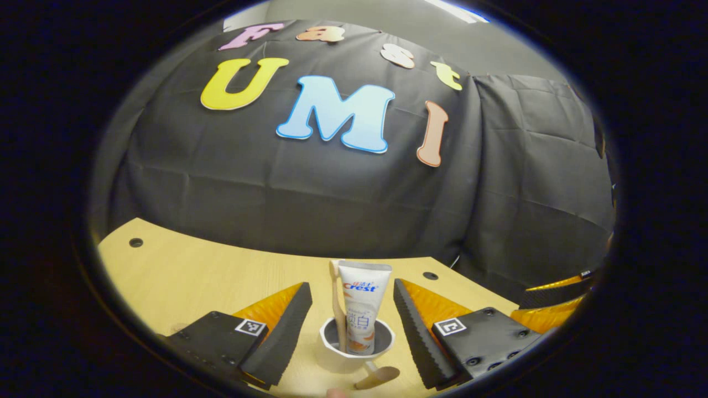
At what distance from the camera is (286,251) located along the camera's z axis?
610 mm

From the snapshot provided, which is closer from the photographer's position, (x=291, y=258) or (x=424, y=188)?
(x=291, y=258)

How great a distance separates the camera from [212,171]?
473mm

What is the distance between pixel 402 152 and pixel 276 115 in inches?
20.58

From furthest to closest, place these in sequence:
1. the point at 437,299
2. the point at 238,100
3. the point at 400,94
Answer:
the point at 400,94
the point at 238,100
the point at 437,299

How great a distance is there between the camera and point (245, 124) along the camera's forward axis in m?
0.487

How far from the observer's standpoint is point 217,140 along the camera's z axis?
458 mm

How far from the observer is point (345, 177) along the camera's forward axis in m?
0.631

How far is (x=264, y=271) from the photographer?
1.259 feet

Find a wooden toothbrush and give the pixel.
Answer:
(336, 306)

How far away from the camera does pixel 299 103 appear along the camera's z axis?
54.0 cm

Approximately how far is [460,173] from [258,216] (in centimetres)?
94.7

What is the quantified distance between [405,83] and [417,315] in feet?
3.099

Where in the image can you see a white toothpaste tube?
(364, 298)

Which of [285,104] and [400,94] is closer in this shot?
[285,104]

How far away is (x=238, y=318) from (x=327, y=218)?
57.3 cm

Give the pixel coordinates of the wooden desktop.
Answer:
[182,282]

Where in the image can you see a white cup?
(342,360)

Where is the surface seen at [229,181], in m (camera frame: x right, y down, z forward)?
(-0.439, -0.089, 0.506)

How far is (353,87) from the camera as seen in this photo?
588 millimetres

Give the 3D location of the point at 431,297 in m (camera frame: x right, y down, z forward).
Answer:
(0.055, 0.076, 0.102)
